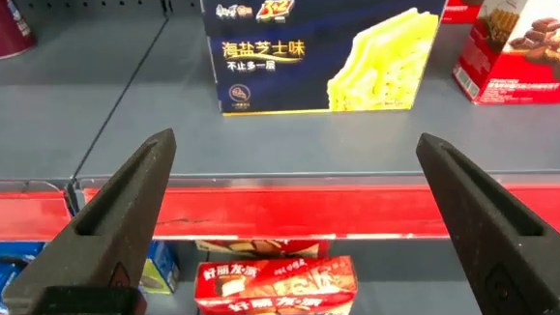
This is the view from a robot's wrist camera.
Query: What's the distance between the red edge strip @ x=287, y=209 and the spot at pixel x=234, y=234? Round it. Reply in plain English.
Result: Roughly 2 in.
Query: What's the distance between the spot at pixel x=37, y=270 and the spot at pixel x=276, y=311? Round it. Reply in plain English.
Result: Roughly 19 in.
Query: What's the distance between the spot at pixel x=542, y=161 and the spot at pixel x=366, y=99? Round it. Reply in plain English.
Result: Roughly 5 in.
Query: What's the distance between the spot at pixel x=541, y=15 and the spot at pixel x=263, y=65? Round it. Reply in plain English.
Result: Roughly 8 in.
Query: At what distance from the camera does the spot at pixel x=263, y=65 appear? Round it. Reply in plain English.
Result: Around 9 in.
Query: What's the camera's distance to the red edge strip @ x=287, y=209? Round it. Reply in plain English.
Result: Its depth is about 9 in.
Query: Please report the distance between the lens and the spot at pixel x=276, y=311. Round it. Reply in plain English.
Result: Estimated at 19 in.
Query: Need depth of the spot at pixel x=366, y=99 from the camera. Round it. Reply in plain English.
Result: Maybe 10 in.
